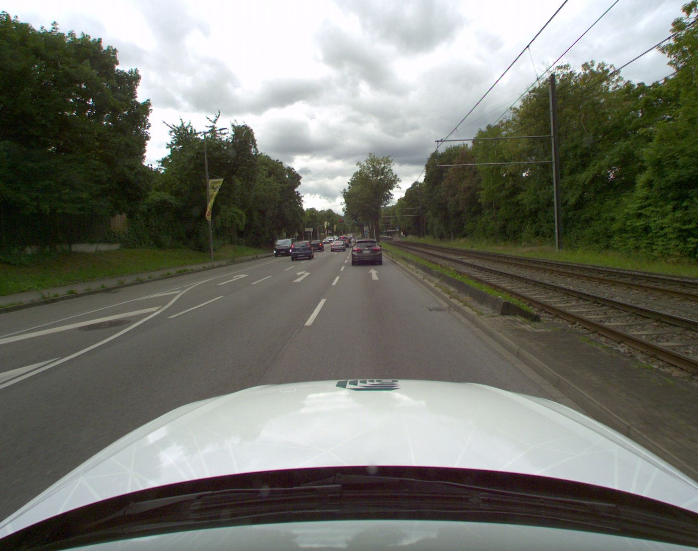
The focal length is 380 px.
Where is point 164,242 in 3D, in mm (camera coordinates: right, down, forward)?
(-14513, -2597, 30403)

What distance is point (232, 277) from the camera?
17095mm

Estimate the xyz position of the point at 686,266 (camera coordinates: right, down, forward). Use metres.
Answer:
(12.03, -0.31, 13.17)

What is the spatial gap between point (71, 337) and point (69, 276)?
13.0 meters

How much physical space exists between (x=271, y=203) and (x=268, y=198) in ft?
3.09

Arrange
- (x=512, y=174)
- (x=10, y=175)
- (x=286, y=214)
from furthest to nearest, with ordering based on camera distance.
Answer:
(x=286, y=214) → (x=512, y=174) → (x=10, y=175)

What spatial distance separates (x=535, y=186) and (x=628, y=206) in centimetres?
908

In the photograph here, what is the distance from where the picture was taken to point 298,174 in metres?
61.9

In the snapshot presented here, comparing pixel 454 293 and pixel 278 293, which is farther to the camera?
pixel 278 293

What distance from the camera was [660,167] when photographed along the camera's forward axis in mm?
15951

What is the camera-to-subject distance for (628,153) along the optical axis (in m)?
19.8

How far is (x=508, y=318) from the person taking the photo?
21.0 feet

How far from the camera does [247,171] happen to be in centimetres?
3335

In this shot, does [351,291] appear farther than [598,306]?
Yes

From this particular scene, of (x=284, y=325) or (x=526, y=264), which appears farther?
(x=526, y=264)

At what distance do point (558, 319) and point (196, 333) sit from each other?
6.62 meters

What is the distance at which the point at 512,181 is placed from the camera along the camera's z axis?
30.1 meters

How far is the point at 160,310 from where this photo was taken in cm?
907

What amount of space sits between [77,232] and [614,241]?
1153 inches

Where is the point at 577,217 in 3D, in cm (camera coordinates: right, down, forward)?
(1426, -361, 2296)

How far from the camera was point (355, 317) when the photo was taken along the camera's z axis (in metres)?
7.45

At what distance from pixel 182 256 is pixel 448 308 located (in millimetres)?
27408

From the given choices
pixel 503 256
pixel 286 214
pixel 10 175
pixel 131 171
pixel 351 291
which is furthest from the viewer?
pixel 286 214
